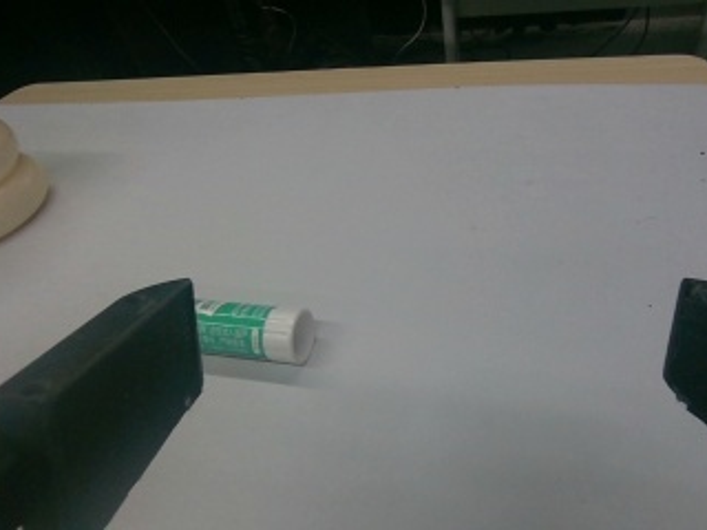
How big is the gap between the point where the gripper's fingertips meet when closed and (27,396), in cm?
7.7

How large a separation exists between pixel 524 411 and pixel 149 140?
0.383m

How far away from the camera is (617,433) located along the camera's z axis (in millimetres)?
175

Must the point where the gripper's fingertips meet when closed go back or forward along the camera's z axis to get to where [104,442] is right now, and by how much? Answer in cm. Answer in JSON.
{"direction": "back", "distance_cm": 4.6}

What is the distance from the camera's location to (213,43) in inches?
60.84

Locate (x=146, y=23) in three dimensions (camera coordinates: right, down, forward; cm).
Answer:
(-60.6, -71.4, 144.9)

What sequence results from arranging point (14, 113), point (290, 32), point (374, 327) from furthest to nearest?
point (290, 32), point (14, 113), point (374, 327)

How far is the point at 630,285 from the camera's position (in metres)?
0.219

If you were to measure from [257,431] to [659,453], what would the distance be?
15.8cm

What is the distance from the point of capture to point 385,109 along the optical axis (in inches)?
15.09

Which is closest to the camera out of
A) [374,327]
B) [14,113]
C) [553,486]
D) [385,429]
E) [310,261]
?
[553,486]

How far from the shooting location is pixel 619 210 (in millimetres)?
254

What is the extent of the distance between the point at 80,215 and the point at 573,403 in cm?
34.9

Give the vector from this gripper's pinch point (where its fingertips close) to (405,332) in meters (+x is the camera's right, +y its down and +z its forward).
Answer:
(0.009, 0.026, 0.117)

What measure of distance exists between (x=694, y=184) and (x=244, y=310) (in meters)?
0.252

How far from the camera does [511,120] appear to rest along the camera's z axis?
0.335 meters

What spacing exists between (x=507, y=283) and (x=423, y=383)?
6.9cm

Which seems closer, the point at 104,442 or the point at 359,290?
the point at 104,442

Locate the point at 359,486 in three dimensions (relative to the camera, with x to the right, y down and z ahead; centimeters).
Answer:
(0.2, 8.5, 18.3)

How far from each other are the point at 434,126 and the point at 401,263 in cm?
13.9

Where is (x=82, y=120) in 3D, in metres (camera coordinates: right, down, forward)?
(-0.266, -0.143, 0.489)

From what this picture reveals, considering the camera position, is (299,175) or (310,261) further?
(299,175)

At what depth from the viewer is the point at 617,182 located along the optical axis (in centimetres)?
26.9

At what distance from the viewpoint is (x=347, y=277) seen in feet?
0.859

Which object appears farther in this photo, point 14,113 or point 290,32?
point 290,32

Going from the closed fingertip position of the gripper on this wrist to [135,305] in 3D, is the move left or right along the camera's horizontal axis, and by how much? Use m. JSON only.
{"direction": "left", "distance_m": 0.051}

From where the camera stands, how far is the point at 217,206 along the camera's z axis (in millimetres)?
335
